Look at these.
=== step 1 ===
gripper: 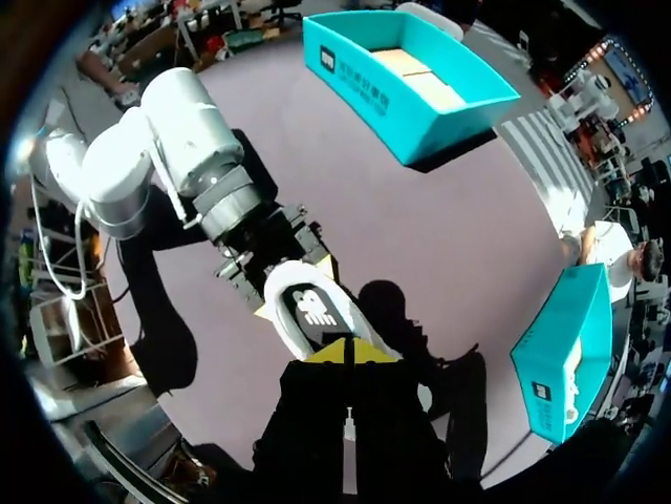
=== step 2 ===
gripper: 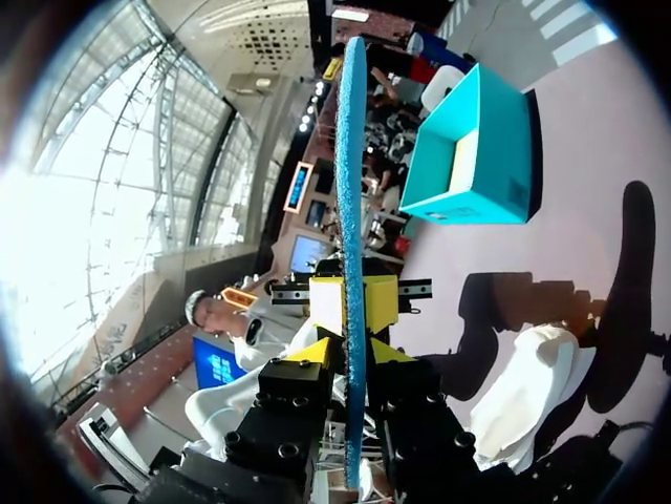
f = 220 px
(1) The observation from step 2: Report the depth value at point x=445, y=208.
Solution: 42.7 cm
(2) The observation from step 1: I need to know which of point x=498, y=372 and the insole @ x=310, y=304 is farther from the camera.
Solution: Point x=498, y=372
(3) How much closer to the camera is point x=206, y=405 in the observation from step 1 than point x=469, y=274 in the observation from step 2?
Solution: 18.9 cm
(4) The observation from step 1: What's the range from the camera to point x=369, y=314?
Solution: 30.9 cm
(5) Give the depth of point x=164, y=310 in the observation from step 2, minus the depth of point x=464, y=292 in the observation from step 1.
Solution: 324.6 cm
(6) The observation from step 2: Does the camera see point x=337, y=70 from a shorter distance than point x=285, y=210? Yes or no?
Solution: Yes
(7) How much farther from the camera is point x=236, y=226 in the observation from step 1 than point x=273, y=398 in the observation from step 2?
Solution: 10.0 cm
